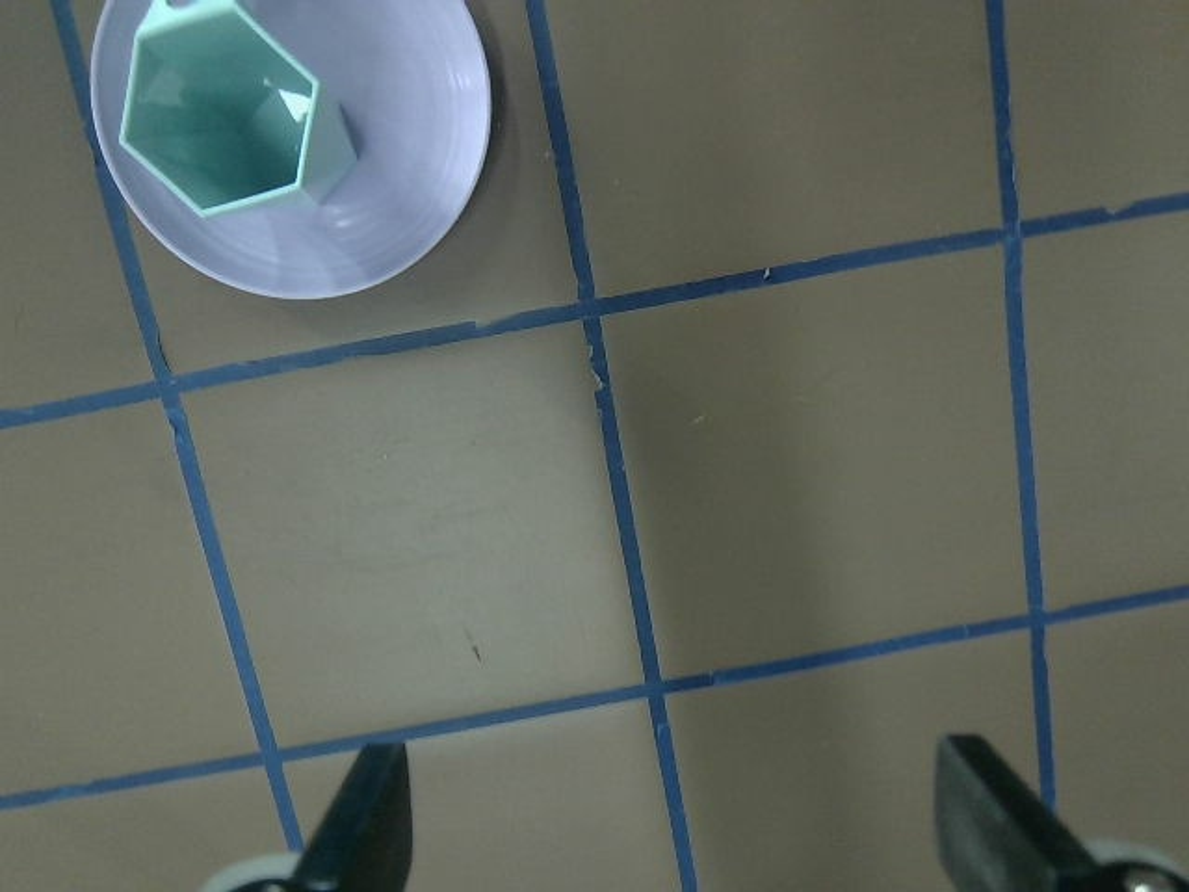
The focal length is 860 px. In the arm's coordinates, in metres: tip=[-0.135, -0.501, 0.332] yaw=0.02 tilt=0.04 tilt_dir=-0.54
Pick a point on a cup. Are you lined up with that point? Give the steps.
Cup: pixel (229, 119)
Where the gripper would land: (604, 468)
Offset right in the image ≈ -0.188 m
Offset up in the image ≈ 0.189 m
Image right, in the arm's axes = (cos(yaw), sin(yaw)) = (cos(0.02), sin(0.02)) = (1.000, 0.020)
Image up, in the arm's axes = (-sin(yaw), cos(yaw)) = (-0.020, 1.000)
Move = offset right × image right + offset up × image up = -0.188 × (1.000, 0.020) + 0.189 × (-0.020, 1.000) = (-0.192, 0.185) m
Goal = tip + move = (-0.135, -0.501) + (-0.192, 0.185) = (-0.327, -0.316) m
Distance to move = √((-0.192)² + 0.185²) = 0.267 m
Lined up (within 0.02 m)? 0.267 ≥ 0.02, so no
